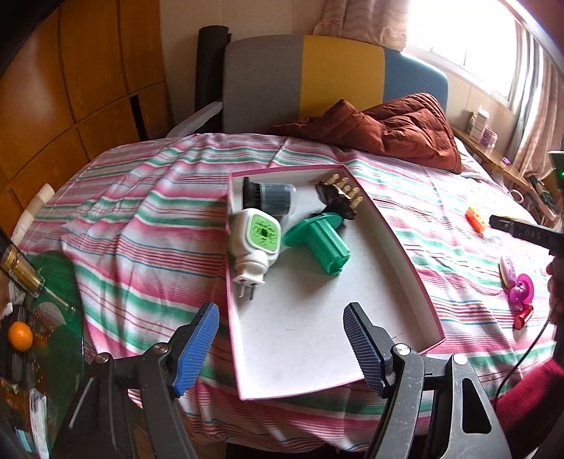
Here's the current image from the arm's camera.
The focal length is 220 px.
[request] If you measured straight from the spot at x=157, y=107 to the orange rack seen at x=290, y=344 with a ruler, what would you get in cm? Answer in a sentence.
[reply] This photo doesn't show any orange rack.
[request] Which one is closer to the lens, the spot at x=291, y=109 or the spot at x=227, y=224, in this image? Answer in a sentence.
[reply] Of the spot at x=291, y=109 and the spot at x=227, y=224, the lower depth value goes to the spot at x=227, y=224.
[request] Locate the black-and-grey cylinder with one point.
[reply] x=269, y=199
